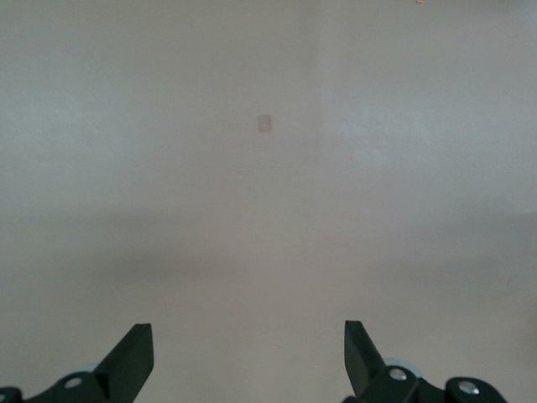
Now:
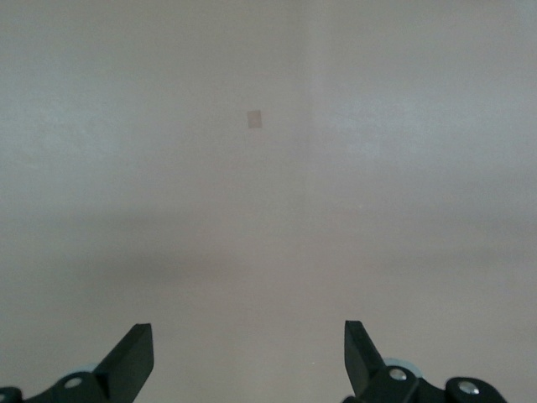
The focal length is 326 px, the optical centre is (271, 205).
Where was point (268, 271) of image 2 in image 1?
[273, 274]
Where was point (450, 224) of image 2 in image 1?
[454, 232]
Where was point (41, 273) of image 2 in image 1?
[49, 270]
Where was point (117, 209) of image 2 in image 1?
[126, 209]
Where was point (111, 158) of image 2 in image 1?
[121, 158]
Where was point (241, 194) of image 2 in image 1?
[249, 197]
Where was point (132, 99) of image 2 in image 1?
[145, 101]
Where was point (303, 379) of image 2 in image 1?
[305, 381]
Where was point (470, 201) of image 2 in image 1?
[474, 209]
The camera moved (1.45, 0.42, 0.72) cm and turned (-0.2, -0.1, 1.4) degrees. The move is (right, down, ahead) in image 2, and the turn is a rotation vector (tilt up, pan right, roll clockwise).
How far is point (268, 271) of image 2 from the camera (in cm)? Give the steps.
Match in image 1: (273, 274)
Lens distortion: small
With the camera's turn undone = (273, 274) rotated by (0.2, 0.1, -1.4) degrees = (275, 273)
Shift in x = 275 - 268 = 7 px, too small to triangulate
Depth by eye ≈ 59.9 cm
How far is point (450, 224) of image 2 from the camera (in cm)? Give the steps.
Match in image 1: (454, 232)
Lens distortion: small
With the camera's turn undone = (454, 232) rotated by (0.2, 0.1, -1.4) degrees = (455, 226)
Shift in x = 455 - 450 = 5 px, too small to triangulate
Depth by eye ≈ 59.9 cm
